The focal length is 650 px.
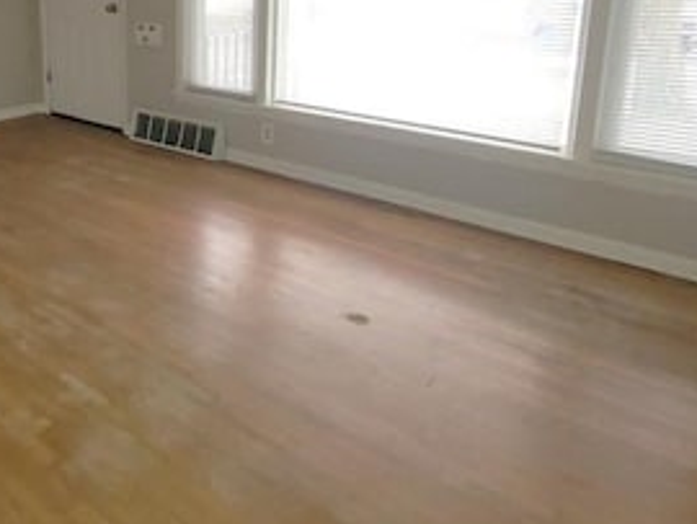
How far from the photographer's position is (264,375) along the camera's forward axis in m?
2.15

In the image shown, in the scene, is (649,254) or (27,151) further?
(27,151)

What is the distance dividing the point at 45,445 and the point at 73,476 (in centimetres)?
14

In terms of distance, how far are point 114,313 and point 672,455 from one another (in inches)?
65.6

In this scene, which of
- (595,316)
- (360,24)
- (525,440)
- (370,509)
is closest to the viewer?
(370,509)

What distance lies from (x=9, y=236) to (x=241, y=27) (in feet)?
6.15

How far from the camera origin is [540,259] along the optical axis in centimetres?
316

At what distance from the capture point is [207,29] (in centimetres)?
389

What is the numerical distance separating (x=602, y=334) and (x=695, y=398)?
1.11ft

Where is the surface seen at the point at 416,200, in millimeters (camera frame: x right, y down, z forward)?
(299, -350, 3548)

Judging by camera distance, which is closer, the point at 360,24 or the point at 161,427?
the point at 161,427

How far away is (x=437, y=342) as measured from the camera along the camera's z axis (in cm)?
247

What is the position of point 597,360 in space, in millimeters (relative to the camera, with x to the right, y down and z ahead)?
(729, 263, 2497)

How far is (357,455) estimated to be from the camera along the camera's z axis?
1.92m

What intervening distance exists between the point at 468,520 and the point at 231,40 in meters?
2.95

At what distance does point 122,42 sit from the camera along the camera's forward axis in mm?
4217

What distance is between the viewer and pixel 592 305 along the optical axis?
112 inches

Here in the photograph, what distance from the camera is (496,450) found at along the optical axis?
204cm

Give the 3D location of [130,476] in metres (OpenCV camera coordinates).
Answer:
(-0.57, 0.52, 1.70)

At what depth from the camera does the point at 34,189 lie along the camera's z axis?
333cm

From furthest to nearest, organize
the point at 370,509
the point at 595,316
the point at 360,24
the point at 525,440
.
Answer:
1. the point at 360,24
2. the point at 595,316
3. the point at 525,440
4. the point at 370,509

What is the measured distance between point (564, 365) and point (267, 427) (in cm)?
102
